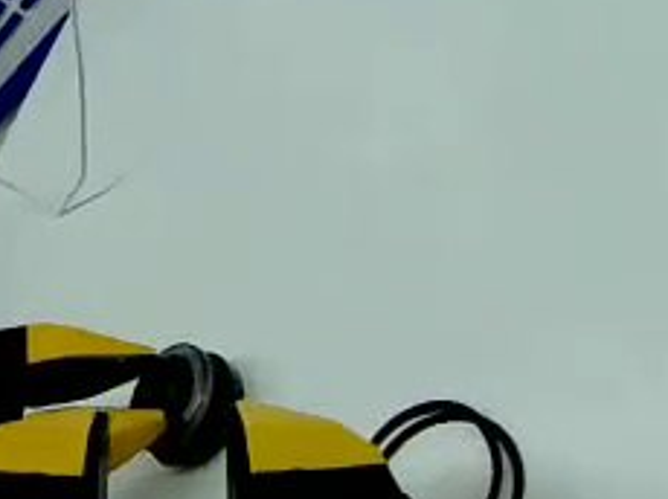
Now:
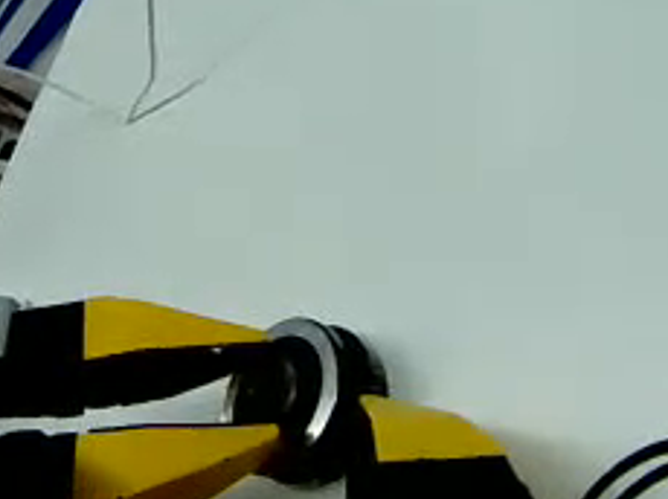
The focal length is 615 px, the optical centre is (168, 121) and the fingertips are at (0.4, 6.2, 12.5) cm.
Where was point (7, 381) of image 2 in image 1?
out of view
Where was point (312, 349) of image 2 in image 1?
[188, 363]
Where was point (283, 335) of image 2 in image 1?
[169, 354]
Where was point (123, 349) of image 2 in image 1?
[56, 356]
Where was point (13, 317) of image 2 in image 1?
out of view
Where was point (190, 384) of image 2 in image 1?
[105, 387]
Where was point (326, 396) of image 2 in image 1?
[198, 394]
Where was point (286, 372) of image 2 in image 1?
[168, 376]
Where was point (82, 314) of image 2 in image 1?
[26, 334]
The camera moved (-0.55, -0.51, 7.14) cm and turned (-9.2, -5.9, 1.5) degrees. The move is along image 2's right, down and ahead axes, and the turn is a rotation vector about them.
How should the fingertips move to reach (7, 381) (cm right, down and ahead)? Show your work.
Same point in image 1: out of view, so can't triangulate
Depth ≈ 15.1 cm
Right of the camera ≈ -4.3 cm
Down from the camera ≈ 7.0 cm
From the fingertips = (right, down, depth) − fingertips = (-4.3, 7.0, 15.1) − (0.4, 6.2, 12.5) = (-4.7, 0.8, 2.6) cm
Between the fingers? no
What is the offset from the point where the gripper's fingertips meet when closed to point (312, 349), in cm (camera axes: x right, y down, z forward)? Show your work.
Same point in image 1: (188, 363)
Lens distortion: large, but it has little effect on this depth
Corrected for the turn = (188, 363) rotated by (9.2, 5.9, -1.5) degrees = (254, 255)
Parallax in y = 255 − 349 = -94 px
Pixels from centre = 255 − 121 = 134 px
Depth = (focal length × move down − pixels from centre × move ahead) ÷ parallax = (615 × (-0.51) − 134 × 7.14) ÷ (-94) = (-313.65 − 956.76) ÷ (-94) = -1270.41 ÷ (-94) = 13.5 cm
Right of the camera ≈ 3.4 cm
Down from the camera ≈ 5.4 cm
From the fingertips = (right, down, depth) − fingertips = (3.4, 5.4, 13.5) − (0.4, 6.2, 12.5) = (3.0, -0.8, 1.0) cm
Between the fingers? maybe
